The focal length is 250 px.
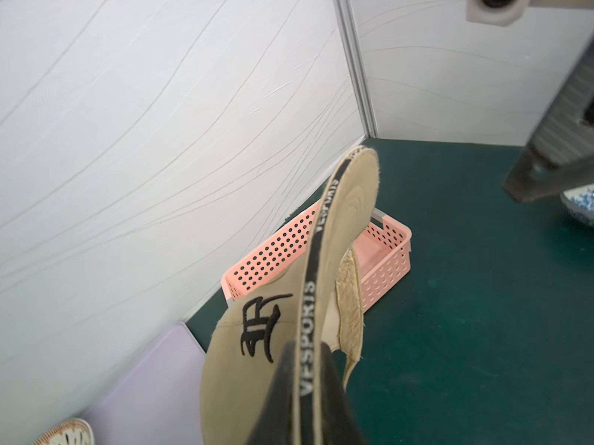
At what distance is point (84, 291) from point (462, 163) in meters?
0.78

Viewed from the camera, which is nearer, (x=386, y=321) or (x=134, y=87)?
(x=386, y=321)

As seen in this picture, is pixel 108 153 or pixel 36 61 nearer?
pixel 36 61

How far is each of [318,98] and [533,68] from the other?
0.46 m

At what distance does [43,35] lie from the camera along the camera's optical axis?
337 millimetres

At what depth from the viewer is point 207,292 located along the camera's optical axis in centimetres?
59.8

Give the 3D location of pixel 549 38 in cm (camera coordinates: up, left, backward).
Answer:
(31.1, -45.6, -42.2)

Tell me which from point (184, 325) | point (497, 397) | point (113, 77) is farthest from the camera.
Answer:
point (184, 325)

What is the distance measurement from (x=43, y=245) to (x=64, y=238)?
0.97 inches

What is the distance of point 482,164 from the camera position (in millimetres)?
524

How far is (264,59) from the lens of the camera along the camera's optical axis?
1.796ft

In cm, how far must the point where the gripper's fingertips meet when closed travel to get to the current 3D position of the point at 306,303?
3.4

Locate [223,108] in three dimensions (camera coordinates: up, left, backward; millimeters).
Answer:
(221, 150, -517)

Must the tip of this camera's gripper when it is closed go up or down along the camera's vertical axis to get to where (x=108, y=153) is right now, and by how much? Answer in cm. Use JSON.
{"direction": "up", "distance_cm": 15.4}

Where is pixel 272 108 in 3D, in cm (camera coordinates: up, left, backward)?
(25.5, 5.8, -59.0)

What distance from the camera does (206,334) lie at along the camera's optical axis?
50.9cm

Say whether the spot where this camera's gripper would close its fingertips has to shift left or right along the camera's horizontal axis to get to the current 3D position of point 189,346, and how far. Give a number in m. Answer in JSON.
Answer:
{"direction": "left", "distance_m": 0.211}

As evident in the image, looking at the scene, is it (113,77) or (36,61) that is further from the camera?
(113,77)

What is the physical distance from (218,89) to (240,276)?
1.161 feet

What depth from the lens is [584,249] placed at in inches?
13.39

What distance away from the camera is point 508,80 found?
1.632ft

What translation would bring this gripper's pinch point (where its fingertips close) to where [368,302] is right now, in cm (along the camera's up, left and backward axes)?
(-7.2, -11.1, -30.0)

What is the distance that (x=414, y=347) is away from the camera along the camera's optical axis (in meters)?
0.35

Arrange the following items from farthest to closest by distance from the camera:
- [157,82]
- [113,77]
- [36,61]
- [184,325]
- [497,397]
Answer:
[184,325]
[157,82]
[113,77]
[36,61]
[497,397]

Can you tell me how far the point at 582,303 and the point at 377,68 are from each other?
639mm

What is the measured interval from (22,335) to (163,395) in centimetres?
23.0

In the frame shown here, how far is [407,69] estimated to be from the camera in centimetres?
62.5
